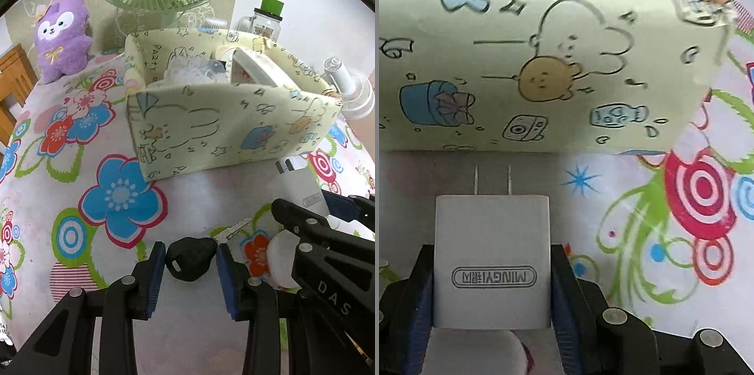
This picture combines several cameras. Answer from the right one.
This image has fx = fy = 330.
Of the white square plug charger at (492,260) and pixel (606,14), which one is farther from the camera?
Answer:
The white square plug charger at (492,260) is deeper.
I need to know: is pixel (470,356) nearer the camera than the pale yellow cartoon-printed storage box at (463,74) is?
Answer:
Nope
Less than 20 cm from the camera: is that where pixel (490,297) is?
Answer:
Yep
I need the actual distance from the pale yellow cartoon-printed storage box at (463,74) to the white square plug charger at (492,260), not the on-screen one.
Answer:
The distance is about 0.060 m.
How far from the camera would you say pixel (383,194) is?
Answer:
Close to 0.143 m.
